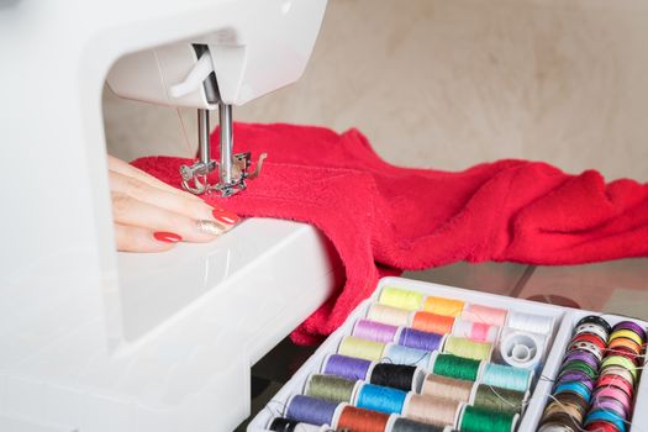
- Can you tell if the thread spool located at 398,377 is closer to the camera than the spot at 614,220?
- yes
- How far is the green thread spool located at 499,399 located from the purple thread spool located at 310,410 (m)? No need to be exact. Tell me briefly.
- Looks like 0.10 m.
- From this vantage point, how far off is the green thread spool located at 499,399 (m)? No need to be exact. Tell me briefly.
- The depth is 0.80 m.
